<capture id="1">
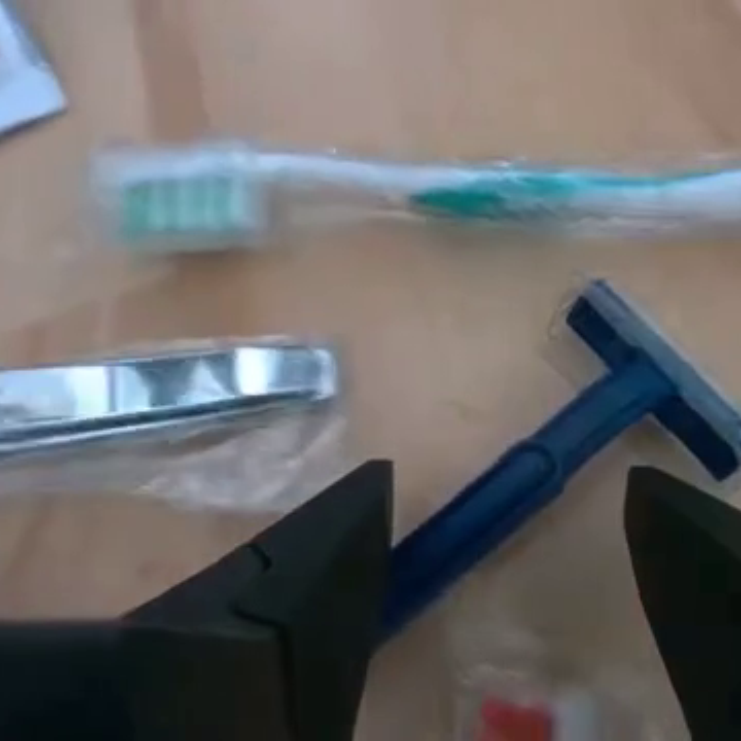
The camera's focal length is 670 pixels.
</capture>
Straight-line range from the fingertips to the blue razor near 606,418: 17 millimetres.
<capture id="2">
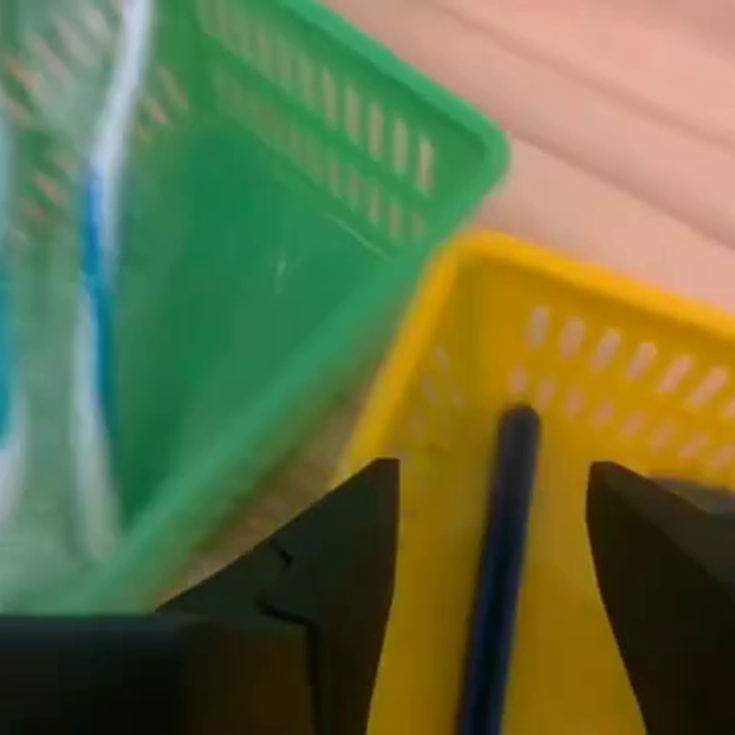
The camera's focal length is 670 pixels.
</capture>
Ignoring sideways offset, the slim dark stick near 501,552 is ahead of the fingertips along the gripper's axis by 22 millimetres.
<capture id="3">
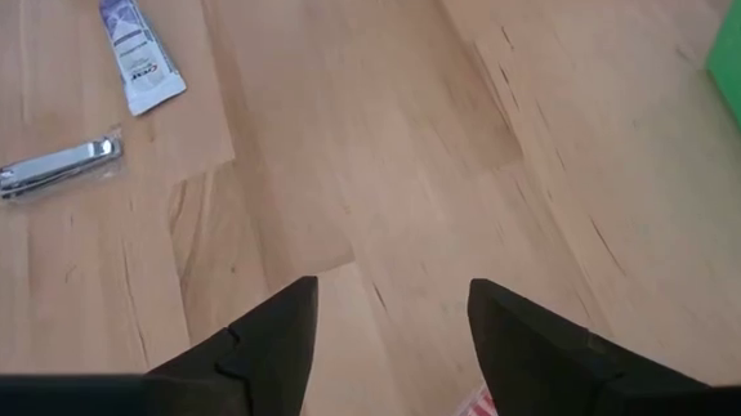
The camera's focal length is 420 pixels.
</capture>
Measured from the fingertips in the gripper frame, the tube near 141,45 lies 147 millimetres left, 67 millimetres up and 182 millimetres forward.
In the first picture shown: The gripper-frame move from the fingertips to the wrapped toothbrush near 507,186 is 1 millimetre left, 44 millimetres up and 39 millimetres forward.
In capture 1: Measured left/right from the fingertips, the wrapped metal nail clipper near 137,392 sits 71 millimetres left.
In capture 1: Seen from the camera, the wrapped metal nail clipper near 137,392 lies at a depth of 125 millimetres.
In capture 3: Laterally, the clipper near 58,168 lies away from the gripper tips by 189 millimetres left.
